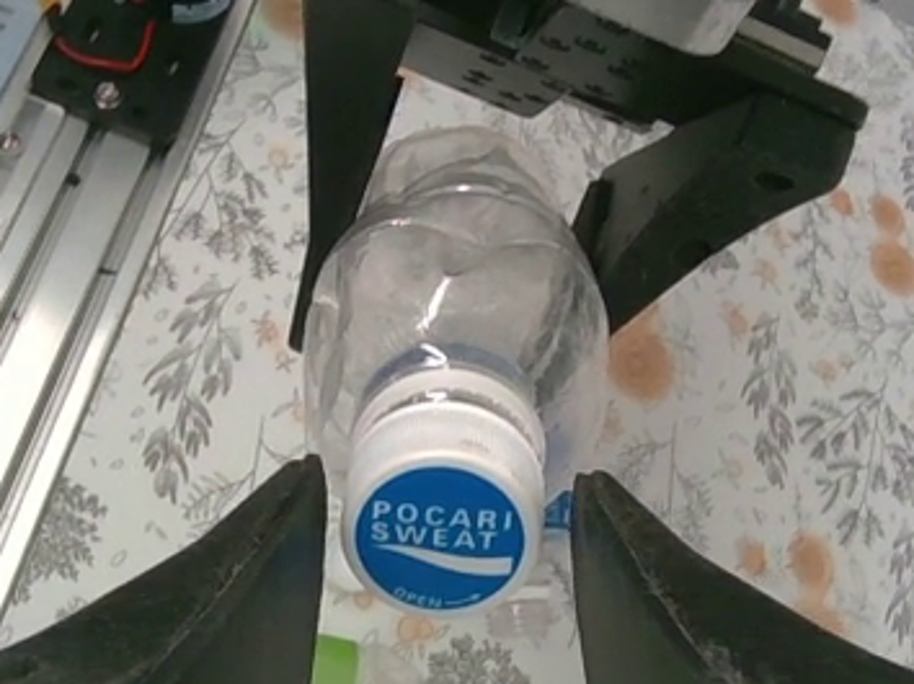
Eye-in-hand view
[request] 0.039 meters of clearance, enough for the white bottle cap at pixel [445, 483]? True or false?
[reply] True.
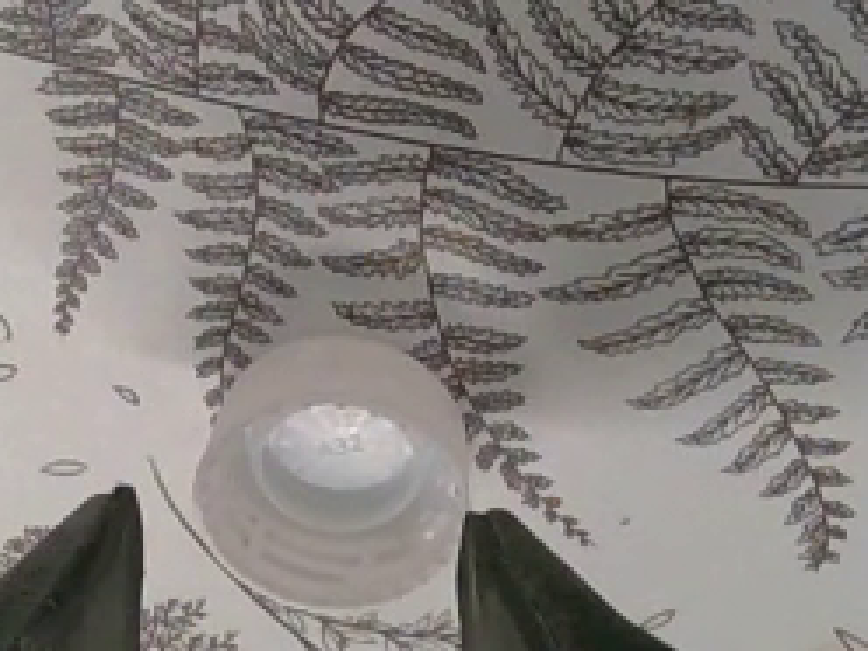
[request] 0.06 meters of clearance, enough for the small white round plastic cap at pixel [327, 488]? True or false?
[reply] True.
